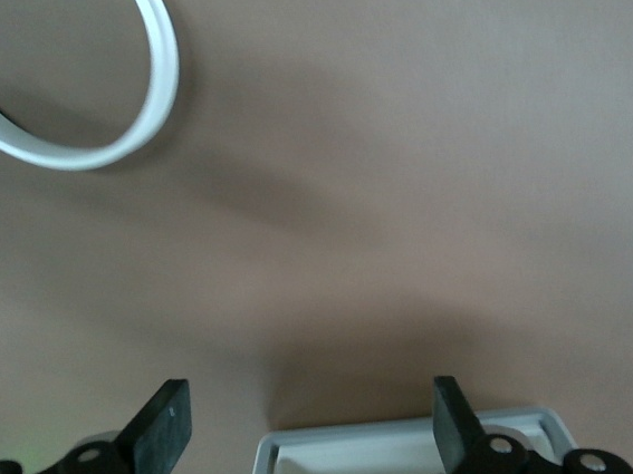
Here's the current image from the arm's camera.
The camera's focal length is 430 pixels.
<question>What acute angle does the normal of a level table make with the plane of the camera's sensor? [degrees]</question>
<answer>66 degrees</answer>
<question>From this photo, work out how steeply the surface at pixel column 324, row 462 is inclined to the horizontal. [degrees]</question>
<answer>35 degrees</answer>
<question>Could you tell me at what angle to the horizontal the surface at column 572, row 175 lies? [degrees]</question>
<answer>0 degrees</answer>
